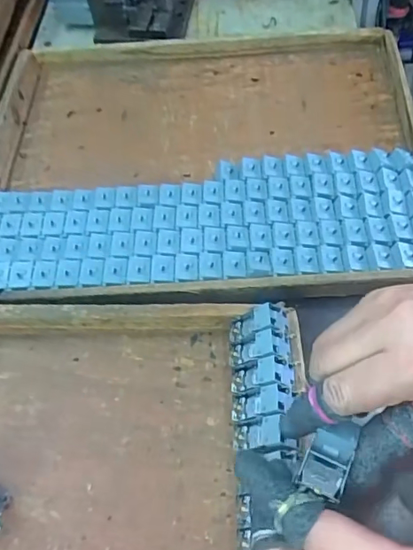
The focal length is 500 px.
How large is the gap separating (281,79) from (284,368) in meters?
0.430

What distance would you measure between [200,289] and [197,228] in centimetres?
7.2

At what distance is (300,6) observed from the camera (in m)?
0.767

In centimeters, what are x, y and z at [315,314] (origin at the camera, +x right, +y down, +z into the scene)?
(11.0, 4.0, 48.8)

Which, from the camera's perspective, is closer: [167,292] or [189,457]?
[189,457]

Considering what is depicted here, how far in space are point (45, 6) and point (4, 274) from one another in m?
0.446

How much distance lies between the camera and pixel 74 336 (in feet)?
1.535

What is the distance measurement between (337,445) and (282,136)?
43.3 centimetres

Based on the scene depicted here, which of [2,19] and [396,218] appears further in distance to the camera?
[2,19]

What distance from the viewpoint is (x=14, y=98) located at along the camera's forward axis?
646mm

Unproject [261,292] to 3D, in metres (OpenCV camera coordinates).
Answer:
(0.054, 0.017, 0.475)

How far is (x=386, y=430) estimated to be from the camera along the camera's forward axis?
251 mm

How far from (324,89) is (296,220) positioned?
0.776ft

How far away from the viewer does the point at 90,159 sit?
0.615 metres

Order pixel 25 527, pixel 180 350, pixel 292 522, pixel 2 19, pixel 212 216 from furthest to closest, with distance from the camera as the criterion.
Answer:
pixel 2 19 → pixel 212 216 → pixel 180 350 → pixel 25 527 → pixel 292 522

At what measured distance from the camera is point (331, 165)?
0.542 m

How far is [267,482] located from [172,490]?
0.188 metres

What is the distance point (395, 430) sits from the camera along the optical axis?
250 millimetres

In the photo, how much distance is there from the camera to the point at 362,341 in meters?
0.250

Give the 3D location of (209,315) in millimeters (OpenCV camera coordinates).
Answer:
(4, 37, 451)

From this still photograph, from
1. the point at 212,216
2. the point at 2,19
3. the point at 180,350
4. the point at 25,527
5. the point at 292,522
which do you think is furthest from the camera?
the point at 2,19

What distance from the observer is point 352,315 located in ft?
0.880

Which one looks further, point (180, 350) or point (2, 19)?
point (2, 19)
